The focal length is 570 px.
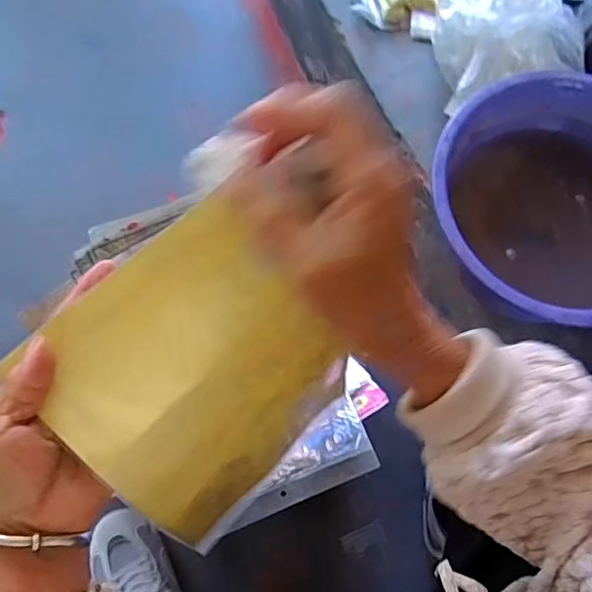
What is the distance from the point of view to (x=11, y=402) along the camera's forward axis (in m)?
0.289

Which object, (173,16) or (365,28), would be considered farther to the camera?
(173,16)

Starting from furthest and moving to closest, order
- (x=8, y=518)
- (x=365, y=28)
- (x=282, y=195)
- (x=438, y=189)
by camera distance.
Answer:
(x=365, y=28)
(x=438, y=189)
(x=8, y=518)
(x=282, y=195)

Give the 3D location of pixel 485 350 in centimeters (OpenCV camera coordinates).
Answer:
(9.7, 2.9, 28.2)

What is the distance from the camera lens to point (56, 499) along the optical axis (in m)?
0.295

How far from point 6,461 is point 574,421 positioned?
0.274 meters

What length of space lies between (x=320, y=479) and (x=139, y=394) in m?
0.266

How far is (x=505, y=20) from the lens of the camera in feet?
2.225

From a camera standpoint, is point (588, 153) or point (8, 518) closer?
point (8, 518)

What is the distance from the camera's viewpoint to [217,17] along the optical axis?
1.082 m

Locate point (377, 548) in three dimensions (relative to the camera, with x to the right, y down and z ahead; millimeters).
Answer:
(112, 348, 727)

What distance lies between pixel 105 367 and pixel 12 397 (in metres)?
0.047

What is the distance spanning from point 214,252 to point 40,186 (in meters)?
0.747

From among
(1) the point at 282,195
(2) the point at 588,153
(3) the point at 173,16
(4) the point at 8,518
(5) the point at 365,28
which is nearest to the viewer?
(1) the point at 282,195

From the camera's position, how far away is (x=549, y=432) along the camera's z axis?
0.251m

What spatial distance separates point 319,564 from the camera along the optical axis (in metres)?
0.699

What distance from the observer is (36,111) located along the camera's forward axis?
40.54 inches

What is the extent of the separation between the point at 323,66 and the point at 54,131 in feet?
1.488

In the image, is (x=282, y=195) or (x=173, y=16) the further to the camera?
(x=173, y=16)

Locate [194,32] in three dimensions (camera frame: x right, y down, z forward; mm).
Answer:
(-167, -434, 1079)

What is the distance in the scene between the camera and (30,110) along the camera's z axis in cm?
102.7

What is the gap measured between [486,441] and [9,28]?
3.633 ft

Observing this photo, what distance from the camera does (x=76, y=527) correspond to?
0.302 meters
